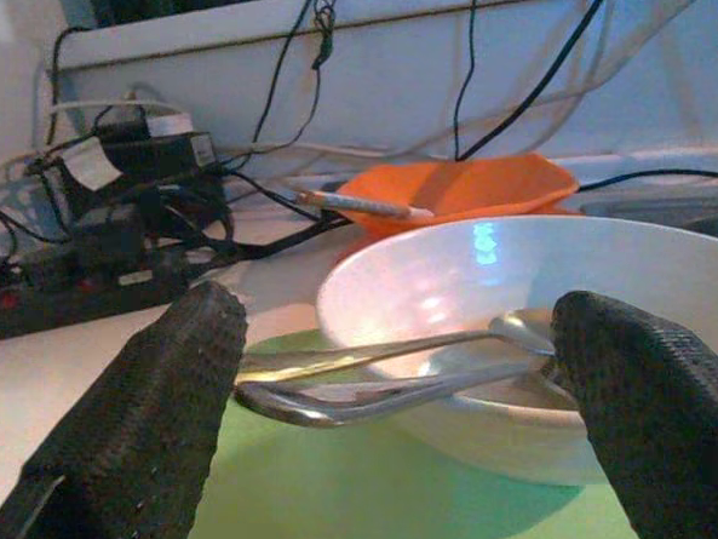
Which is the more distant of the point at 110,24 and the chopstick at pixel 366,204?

the point at 110,24

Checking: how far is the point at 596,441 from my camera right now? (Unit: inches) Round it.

3 in

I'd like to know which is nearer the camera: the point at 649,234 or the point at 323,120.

the point at 649,234

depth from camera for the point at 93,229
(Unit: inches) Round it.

14 in

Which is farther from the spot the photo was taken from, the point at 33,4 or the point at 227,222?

the point at 33,4

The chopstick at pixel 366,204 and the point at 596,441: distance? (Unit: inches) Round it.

8 in

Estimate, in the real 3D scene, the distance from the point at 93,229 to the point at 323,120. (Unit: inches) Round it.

12 in

